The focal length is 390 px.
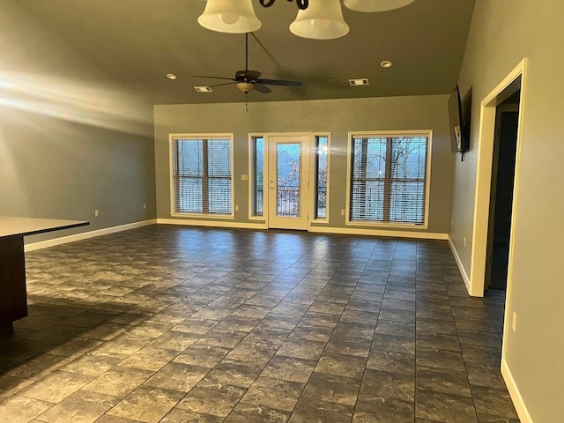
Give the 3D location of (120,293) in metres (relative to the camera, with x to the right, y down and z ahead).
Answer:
(-1.63, 0.83, 3.91)

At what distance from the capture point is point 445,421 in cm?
194

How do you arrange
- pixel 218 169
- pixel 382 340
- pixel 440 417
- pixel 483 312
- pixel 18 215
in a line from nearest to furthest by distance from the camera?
pixel 440 417, pixel 382 340, pixel 483 312, pixel 18 215, pixel 218 169

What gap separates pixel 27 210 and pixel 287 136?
4.72 metres

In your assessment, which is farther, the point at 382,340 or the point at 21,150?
the point at 21,150

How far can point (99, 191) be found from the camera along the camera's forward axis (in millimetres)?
7203

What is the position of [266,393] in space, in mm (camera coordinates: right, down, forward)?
(-87, 1030, 2189)

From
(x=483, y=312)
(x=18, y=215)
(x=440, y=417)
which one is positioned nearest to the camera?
(x=440, y=417)

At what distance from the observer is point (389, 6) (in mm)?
2020

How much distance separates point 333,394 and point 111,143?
6.82 m

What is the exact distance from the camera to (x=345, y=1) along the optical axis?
79.7 inches

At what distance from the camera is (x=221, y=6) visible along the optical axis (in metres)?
2.14

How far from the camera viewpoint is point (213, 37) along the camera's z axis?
18.1ft

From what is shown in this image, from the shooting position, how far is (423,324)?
3172 millimetres

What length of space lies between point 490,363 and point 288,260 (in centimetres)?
316

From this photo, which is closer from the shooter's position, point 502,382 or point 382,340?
point 502,382

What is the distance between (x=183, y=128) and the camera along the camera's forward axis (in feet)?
28.1

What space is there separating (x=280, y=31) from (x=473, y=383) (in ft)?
15.3

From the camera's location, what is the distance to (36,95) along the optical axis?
5.96m

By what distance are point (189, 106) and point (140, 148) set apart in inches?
55.3

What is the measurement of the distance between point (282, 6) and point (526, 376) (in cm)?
448

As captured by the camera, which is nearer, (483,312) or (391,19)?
(483,312)

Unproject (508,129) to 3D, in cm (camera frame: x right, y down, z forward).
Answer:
(263, -96, 451)
